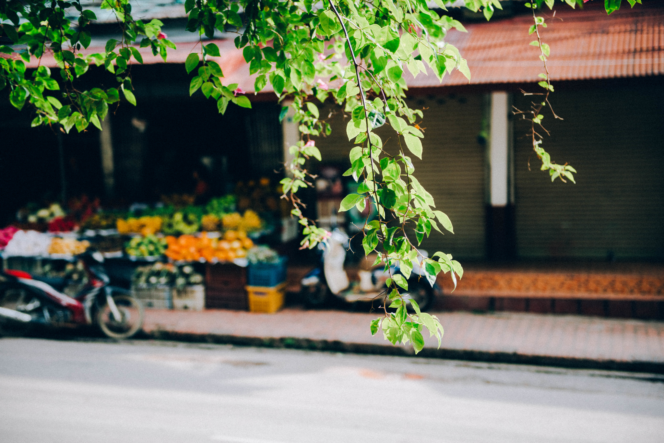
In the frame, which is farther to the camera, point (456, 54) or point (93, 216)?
point (93, 216)

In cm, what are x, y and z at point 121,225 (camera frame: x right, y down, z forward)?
(-354, 7, 873)

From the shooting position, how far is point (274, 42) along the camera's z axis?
2.20 m

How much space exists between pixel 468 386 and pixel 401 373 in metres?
0.74

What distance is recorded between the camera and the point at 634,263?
27.5 feet

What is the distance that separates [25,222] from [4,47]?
26.6 feet

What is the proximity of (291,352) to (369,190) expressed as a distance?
5.06 m

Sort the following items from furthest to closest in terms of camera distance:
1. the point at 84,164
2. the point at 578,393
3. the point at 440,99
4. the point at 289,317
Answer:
the point at 84,164
the point at 440,99
the point at 289,317
the point at 578,393

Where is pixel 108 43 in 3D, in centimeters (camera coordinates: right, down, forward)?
(-104, -82, 240)

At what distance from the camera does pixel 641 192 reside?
859cm

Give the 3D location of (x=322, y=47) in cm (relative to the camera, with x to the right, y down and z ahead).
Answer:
(-5, -88, 262)

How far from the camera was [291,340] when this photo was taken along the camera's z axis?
22.0 ft

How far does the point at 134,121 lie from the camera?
10555mm

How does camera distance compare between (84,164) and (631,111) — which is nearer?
(631,111)

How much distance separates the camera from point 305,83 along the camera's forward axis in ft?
10.8

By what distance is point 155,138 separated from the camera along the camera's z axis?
34.8ft

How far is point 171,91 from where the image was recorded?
850cm

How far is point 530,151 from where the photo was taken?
8.98 m

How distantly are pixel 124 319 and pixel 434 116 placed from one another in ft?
20.0

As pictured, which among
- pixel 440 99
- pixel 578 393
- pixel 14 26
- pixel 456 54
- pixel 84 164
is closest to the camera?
pixel 456 54

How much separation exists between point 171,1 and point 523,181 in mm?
7308

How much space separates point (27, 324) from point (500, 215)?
7.36 m

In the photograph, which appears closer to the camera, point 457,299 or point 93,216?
point 457,299
